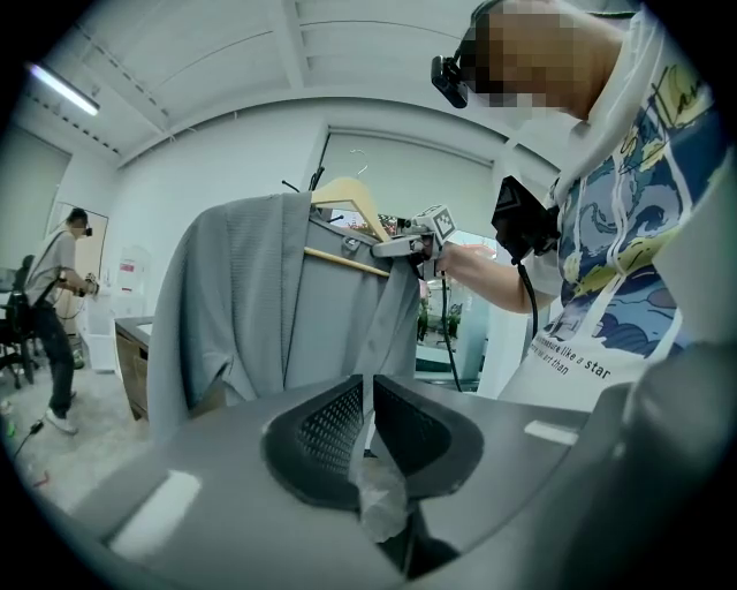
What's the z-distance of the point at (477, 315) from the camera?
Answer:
55.2 in
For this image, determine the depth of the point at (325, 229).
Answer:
11.7 in
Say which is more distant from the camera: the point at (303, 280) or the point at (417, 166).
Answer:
the point at (417, 166)
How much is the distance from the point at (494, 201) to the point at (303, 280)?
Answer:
67.7 in
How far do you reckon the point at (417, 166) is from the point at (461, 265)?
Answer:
51.0 in
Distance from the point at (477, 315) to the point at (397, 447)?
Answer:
64.5 in
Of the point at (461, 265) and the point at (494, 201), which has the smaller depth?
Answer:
the point at (461, 265)
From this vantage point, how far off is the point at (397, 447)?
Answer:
2.9 in
